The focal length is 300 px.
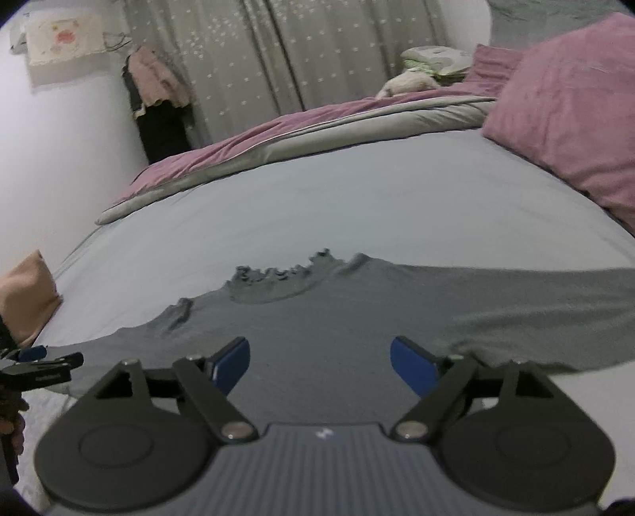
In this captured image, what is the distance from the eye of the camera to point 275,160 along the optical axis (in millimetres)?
903

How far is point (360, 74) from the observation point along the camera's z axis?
6.021 ft

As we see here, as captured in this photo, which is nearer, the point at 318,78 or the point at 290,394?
the point at 290,394

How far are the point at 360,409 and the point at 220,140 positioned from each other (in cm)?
252.6

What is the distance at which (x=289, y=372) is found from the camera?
0.825ft

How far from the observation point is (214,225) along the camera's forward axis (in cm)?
60.9

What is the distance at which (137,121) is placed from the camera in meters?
1.94

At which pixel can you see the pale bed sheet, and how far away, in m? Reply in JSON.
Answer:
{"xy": [356, 206], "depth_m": 0.483}

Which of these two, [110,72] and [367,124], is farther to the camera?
[110,72]

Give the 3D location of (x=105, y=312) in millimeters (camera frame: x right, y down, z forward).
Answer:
(-414, 76, 451)

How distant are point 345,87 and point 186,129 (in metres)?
1.42

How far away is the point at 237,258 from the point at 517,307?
39.2 centimetres

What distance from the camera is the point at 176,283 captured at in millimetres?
451

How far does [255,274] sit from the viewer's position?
39.1 cm

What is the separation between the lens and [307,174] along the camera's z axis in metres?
0.70

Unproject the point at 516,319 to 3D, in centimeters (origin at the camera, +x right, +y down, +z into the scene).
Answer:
(17.0, 4.1, 21.5)

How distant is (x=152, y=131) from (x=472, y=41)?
2524 millimetres

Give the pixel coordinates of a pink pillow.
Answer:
[575, 111]
